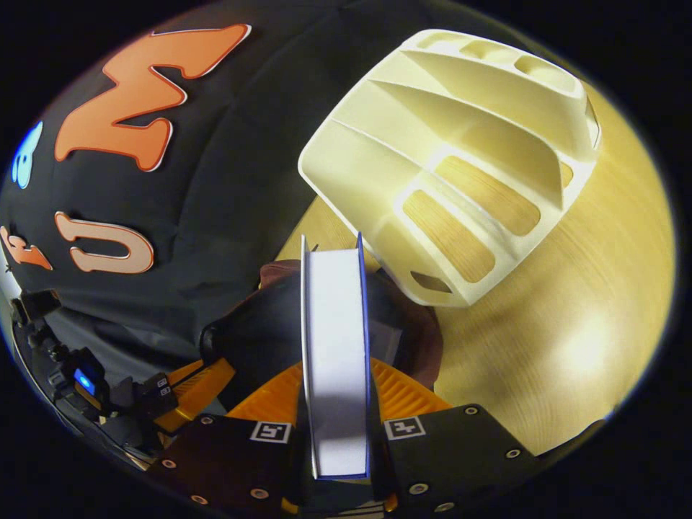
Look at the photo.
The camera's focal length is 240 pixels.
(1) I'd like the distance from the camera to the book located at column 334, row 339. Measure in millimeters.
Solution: 116 mm
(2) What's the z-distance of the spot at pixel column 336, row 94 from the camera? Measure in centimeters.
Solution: 32.7 cm
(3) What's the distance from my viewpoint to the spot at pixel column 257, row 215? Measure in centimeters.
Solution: 49.5 cm
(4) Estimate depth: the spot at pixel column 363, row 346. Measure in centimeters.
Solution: 11.5 cm
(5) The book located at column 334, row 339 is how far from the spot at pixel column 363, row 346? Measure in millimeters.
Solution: 16 mm
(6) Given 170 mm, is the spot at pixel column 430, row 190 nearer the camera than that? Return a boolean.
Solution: False
